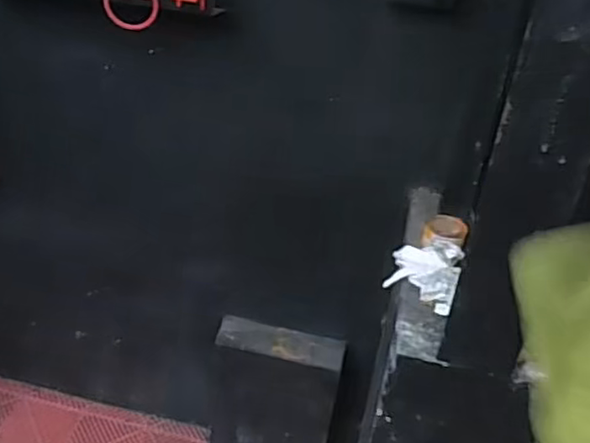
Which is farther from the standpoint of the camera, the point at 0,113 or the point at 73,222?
the point at 73,222

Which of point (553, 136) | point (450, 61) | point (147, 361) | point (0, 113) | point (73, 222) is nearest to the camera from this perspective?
point (553, 136)

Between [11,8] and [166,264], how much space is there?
728 millimetres

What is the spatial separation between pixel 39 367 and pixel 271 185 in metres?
0.928

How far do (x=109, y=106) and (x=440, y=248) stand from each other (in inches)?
33.91

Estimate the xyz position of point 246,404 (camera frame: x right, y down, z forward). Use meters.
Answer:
(-0.126, 0.458, 1.580)

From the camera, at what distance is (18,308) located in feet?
5.628

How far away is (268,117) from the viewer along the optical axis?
1.374 m

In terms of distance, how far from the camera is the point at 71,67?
1.384 metres

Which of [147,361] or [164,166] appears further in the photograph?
[147,361]

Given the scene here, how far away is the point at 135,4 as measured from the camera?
1.098 metres

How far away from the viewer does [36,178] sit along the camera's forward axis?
1479 mm

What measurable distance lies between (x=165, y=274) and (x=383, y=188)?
64.5 cm

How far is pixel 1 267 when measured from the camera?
162.9cm

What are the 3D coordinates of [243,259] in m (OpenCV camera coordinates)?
(-0.131, 0.092, 1.530)

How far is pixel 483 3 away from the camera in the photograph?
1.034m

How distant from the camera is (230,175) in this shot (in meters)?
1.472

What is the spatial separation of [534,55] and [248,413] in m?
1.207

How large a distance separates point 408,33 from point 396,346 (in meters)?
0.581

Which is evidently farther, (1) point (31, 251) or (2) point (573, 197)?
(1) point (31, 251)

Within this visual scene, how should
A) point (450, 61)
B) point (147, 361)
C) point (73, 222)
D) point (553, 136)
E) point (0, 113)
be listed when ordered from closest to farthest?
point (553, 136) → point (450, 61) → point (0, 113) → point (73, 222) → point (147, 361)

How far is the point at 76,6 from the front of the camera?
1.281 meters

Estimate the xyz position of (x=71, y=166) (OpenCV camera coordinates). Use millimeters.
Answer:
(-561, -139, 1486)
